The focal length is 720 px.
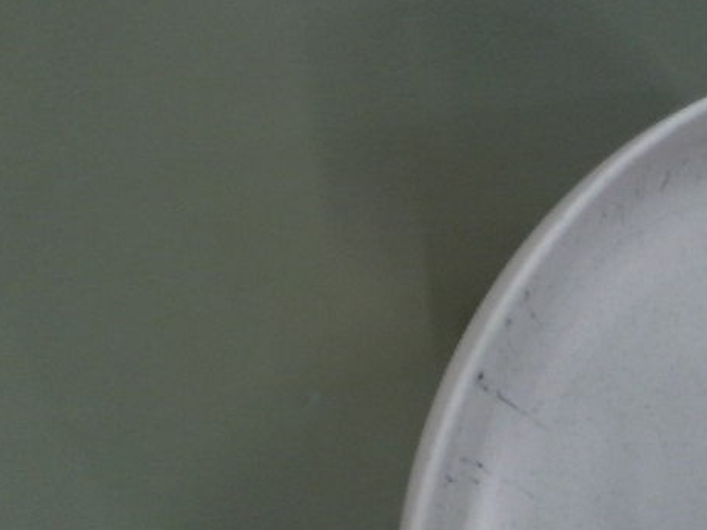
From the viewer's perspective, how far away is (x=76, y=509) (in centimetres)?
20.5

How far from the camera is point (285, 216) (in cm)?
21.0

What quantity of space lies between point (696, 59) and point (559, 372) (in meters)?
0.14

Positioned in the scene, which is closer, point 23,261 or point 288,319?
point 23,261

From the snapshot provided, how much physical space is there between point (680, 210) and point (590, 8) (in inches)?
3.53

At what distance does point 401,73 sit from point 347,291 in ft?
0.22

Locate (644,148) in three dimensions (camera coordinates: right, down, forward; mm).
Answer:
(60, -24, 148)

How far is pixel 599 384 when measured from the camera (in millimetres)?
173

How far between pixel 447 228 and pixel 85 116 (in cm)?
11.1

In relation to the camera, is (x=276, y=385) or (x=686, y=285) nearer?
(x=686, y=285)

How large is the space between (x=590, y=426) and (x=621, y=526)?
0.03 meters

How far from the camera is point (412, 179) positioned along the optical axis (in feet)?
0.72

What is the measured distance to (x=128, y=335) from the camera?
0.20m

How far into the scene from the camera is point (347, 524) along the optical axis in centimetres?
23.3

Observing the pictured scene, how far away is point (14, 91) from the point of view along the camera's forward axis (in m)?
0.18

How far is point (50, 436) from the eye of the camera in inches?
7.85

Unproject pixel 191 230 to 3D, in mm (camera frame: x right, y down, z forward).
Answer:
(-46, -10, 202)

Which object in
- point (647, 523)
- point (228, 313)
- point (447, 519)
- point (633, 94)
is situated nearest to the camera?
point (447, 519)

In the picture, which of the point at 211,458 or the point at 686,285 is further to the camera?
the point at 211,458

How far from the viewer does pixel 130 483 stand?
209mm

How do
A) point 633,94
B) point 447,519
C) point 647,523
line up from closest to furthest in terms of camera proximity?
point 447,519 → point 647,523 → point 633,94

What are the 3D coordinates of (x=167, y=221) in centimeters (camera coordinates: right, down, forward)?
(-5.2, -1.2, 20.0)

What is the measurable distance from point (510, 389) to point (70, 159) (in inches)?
4.99
